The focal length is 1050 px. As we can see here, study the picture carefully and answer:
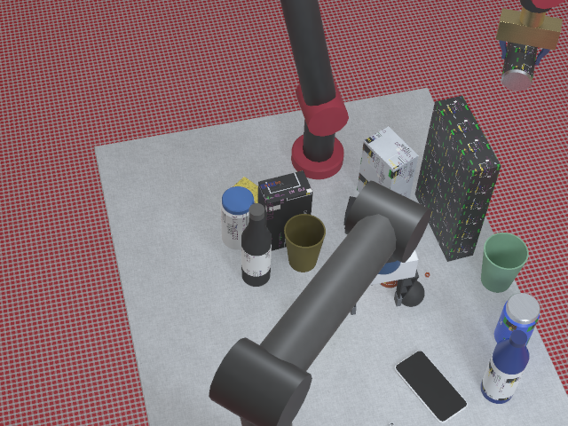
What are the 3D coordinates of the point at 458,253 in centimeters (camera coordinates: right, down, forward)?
(36.7, 8.5, 221.1)

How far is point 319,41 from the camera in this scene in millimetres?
2025

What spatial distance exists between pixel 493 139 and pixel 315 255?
5.517 ft

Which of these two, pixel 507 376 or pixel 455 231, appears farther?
pixel 455 231

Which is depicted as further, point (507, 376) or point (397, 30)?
point (397, 30)

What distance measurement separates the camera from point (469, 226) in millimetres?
2136

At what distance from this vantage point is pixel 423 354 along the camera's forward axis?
82.12 inches

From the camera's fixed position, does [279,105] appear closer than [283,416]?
No

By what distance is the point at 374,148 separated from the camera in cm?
217.8

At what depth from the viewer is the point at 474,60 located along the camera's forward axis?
12.717ft

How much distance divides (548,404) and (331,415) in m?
0.423

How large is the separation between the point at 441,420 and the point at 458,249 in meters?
0.378

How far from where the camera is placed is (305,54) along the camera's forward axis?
2.043 m

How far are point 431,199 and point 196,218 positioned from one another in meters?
0.506

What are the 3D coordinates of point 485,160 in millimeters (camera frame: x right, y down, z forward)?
(384, -100, 1995)

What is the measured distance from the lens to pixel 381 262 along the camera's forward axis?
5.578 feet

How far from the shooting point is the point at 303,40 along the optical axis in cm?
200.8
